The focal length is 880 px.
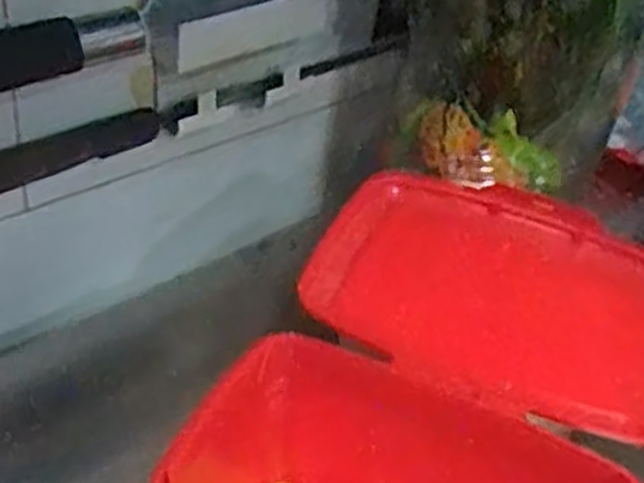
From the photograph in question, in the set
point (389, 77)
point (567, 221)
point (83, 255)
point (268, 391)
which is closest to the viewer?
point (268, 391)

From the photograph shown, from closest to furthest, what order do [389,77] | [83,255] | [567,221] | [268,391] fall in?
[268,391], [567,221], [83,255], [389,77]

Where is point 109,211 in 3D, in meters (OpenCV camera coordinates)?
(-0.119, -0.017, 0.488)

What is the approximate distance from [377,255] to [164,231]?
0.168 m

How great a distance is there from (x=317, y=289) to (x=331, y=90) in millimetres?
191

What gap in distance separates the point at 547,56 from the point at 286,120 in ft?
0.486

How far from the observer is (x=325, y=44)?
1.661 feet

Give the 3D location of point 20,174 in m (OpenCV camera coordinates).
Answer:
(-0.148, -0.033, 0.423)

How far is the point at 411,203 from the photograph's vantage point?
1.406 ft

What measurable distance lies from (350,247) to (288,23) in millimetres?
138

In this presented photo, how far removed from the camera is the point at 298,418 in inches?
14.91

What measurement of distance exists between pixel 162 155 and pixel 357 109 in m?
0.151

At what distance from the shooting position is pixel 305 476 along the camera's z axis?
388 mm

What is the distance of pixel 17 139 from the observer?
413 mm

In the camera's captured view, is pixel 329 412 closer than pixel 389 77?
Yes

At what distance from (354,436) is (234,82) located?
201 mm

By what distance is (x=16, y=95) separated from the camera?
0.394 metres

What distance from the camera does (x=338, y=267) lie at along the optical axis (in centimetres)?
40.1

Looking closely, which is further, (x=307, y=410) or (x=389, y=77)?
(x=389, y=77)

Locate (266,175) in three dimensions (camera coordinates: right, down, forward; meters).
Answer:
(-0.035, -0.041, 0.559)

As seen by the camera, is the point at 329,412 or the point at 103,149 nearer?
the point at 329,412

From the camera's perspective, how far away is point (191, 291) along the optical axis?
53.3cm

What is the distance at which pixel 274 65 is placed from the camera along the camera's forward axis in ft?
1.591
